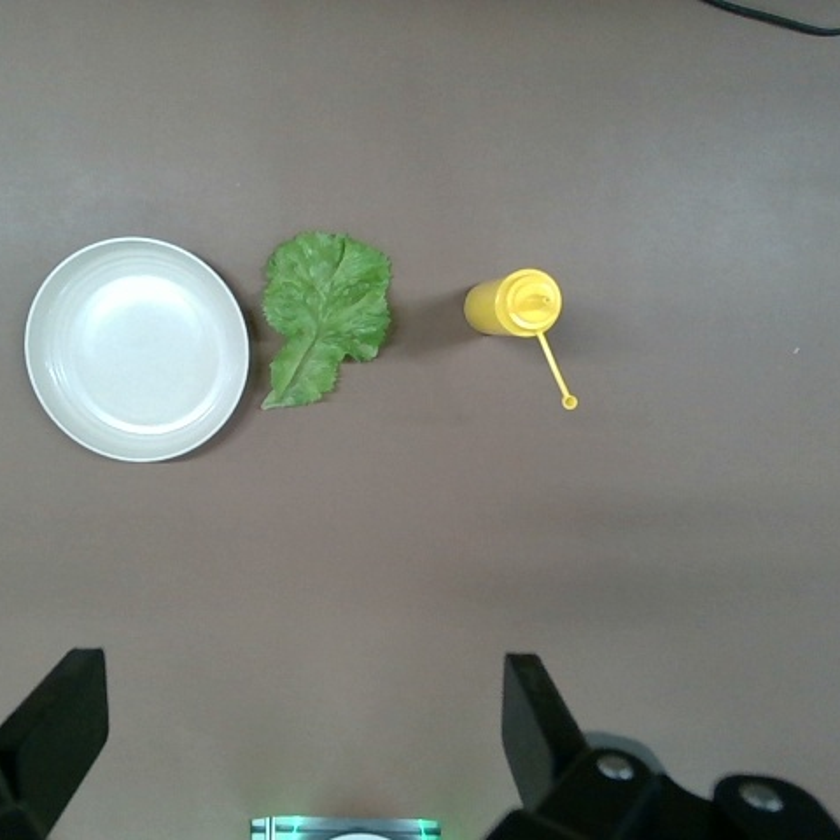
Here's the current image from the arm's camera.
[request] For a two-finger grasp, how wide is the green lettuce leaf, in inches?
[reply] 4.3 inches.
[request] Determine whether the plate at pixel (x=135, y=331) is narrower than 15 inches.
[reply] Yes.
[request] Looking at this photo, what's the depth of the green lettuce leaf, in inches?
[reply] 23.4 inches.
